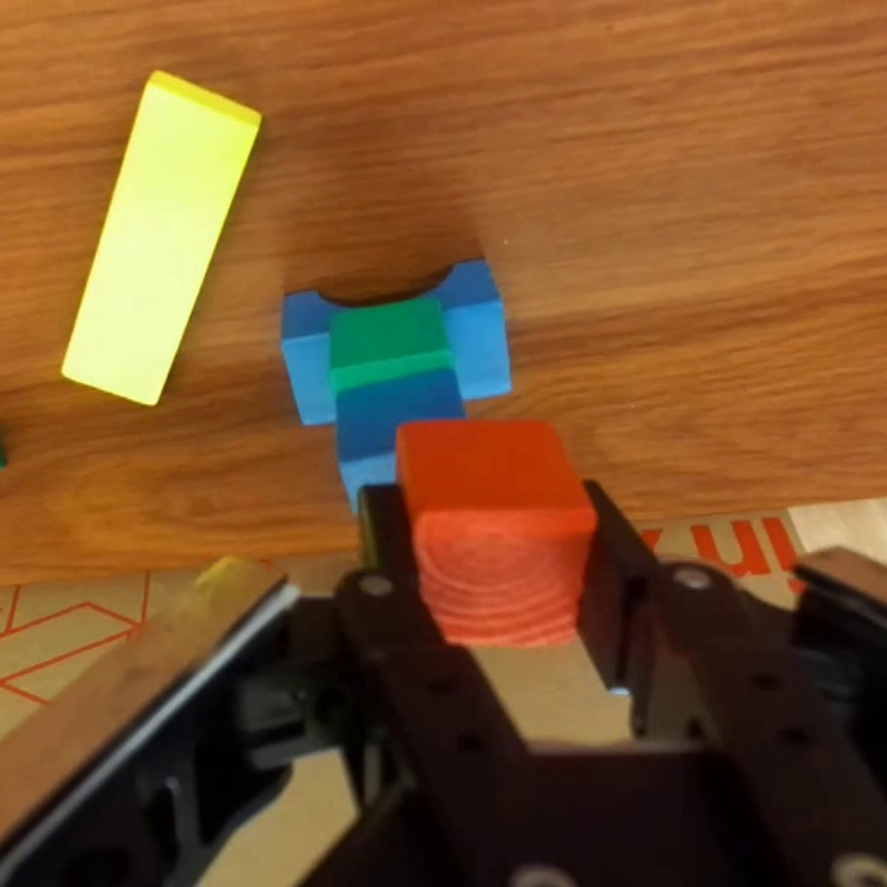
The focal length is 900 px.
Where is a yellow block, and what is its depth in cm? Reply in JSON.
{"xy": [194, 133], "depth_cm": 23.1}
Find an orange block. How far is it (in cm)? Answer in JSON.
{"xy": [489, 482], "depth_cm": 15.6}
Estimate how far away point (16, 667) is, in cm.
33.2
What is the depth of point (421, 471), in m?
0.16
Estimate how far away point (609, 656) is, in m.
0.14
